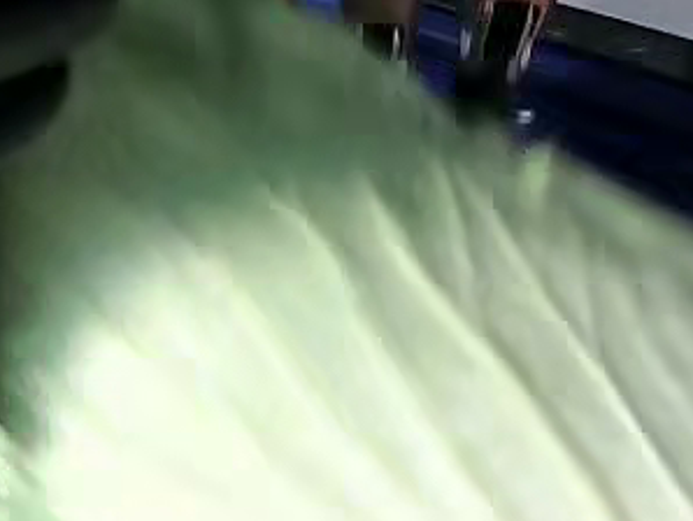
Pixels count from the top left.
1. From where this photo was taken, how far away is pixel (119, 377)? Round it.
9 centimetres
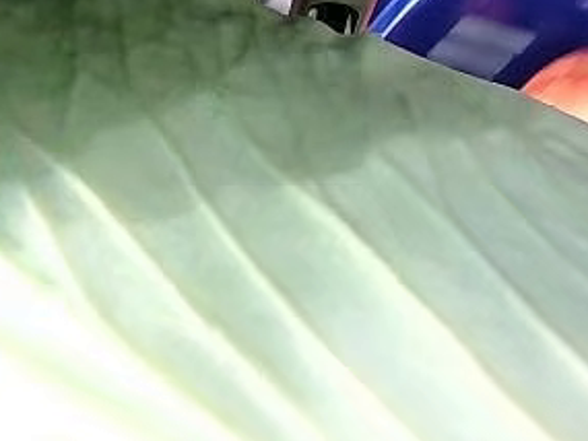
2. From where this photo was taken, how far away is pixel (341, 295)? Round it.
8 centimetres
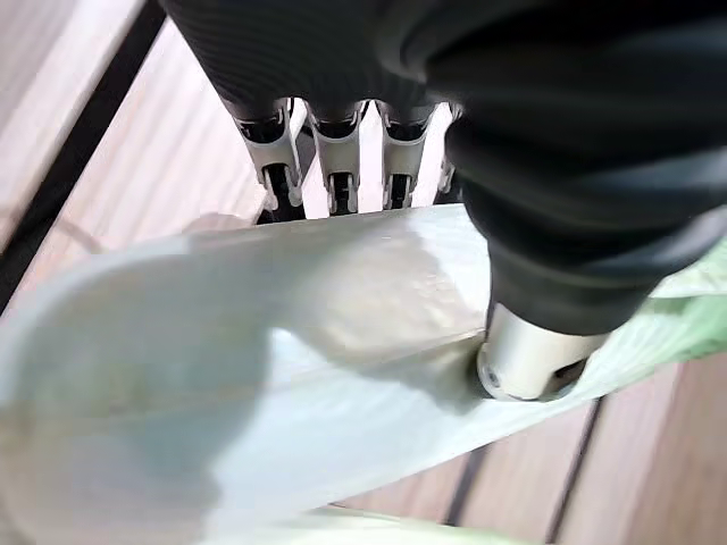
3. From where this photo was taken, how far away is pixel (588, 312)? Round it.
6 centimetres
